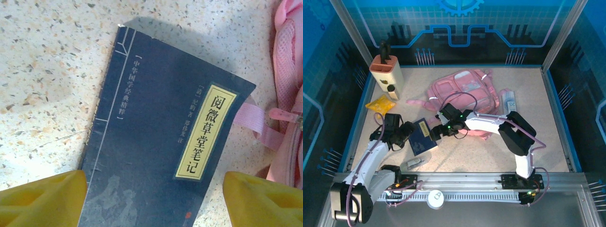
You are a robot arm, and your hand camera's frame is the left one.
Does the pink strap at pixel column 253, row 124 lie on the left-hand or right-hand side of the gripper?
Right.

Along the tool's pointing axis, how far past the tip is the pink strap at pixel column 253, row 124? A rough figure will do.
12 centimetres.

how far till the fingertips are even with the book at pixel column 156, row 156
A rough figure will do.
6 centimetres.

